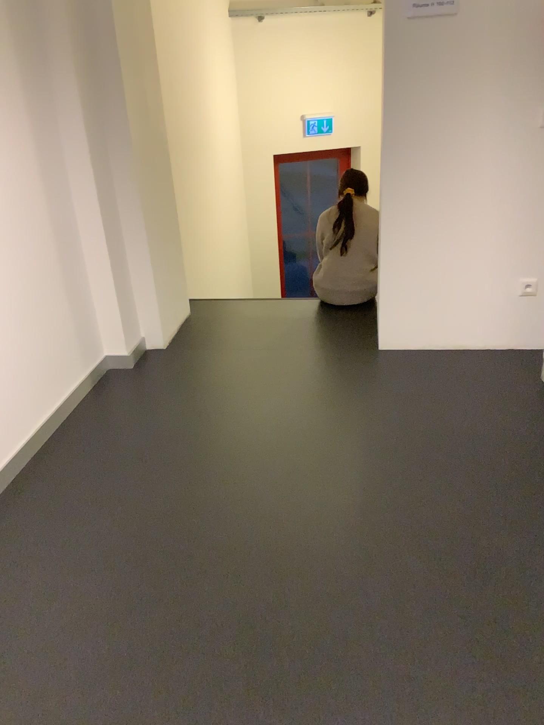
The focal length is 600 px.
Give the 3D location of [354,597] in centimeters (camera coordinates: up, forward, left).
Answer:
(-70, 175, -24)

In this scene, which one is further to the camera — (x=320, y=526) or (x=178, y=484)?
(x=178, y=484)

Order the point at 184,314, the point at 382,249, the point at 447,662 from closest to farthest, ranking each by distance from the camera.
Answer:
the point at 447,662
the point at 382,249
the point at 184,314

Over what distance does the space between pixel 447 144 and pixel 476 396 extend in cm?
118

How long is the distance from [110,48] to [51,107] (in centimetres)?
49

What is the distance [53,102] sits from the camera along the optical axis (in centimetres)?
269

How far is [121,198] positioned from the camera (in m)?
3.12

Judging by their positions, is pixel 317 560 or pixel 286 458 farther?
pixel 286 458

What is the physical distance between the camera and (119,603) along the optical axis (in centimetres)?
177

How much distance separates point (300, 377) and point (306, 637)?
5.12 feet

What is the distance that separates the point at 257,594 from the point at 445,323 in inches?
75.7

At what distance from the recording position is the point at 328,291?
392 cm

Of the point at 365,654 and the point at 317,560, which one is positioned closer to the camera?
the point at 365,654

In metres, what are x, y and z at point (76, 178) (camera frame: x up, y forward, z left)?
(0.84, 2.86, 0.92)

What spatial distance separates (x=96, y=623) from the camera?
1.71m

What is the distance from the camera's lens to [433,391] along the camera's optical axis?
2.84 m

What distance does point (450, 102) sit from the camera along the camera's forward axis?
2.74 metres

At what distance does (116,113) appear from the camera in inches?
119

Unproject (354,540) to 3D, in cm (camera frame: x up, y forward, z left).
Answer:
(-61, 196, -27)

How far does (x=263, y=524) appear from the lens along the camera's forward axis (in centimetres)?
206

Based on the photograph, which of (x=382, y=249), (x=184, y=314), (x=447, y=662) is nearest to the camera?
(x=447, y=662)

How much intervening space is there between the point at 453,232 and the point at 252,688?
228 centimetres

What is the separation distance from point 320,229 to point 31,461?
2296mm
